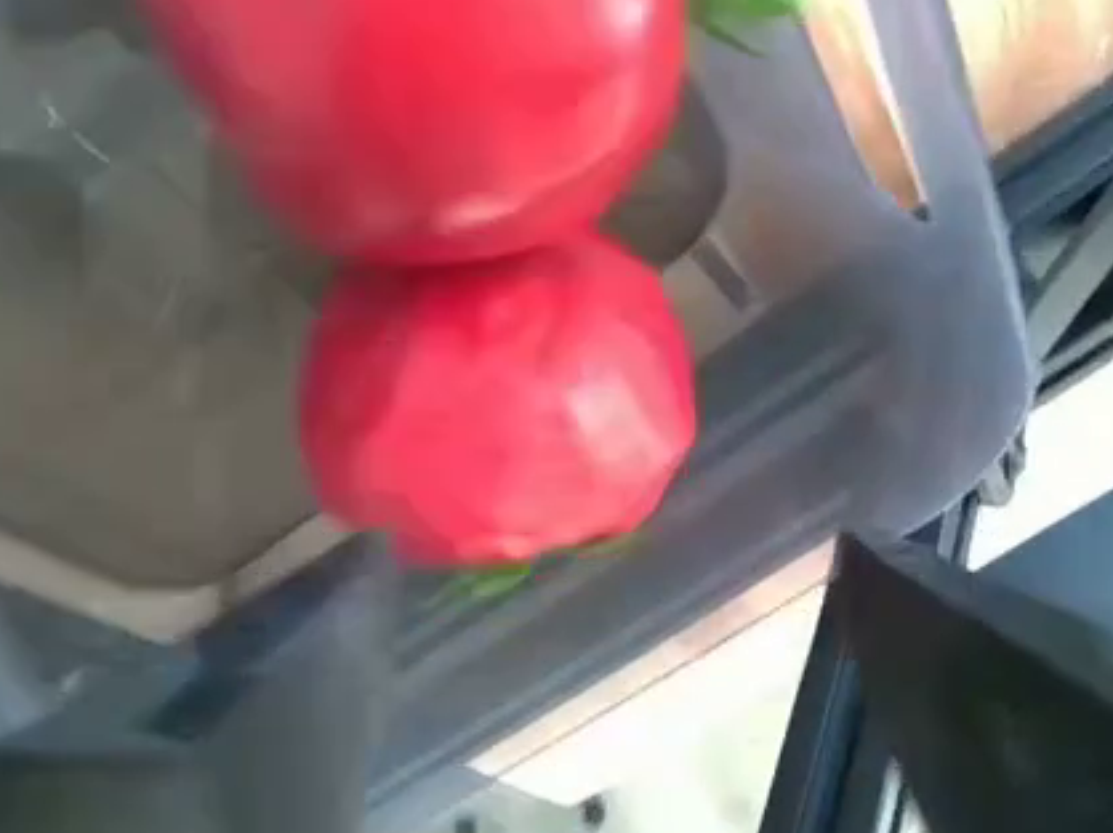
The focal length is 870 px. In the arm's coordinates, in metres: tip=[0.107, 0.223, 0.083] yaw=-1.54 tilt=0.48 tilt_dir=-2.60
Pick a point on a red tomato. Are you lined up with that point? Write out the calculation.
Red tomato: pixel (496, 397)
Where the gripper would land: (601, 481)
Error right in the image ≈ -0.013 m
Error up in the image ≈ 0.014 m
Image right, in the arm's axes = (cos(yaw), sin(yaw)) = (cos(-1.54), sin(-1.54)) = (0.031, -1.000)
Image up, in the arm's axes = (-sin(yaw), cos(yaw)) = (1.000, 0.031)
Move = error right * image right + error up * image up = -0.013 * (0.031, -1.000) + 0.014 * (1.000, 0.031) = (0.014, 0.013) m
New position = tip + move = (0.107, 0.223) + (0.014, 0.013) = (0.121, 0.236) m
Length of the move = sqrt(0.014^2 + 0.013^2) = 0.019 m
Lined up (within 0.02 m)? 0.019 < 0.02, so yes
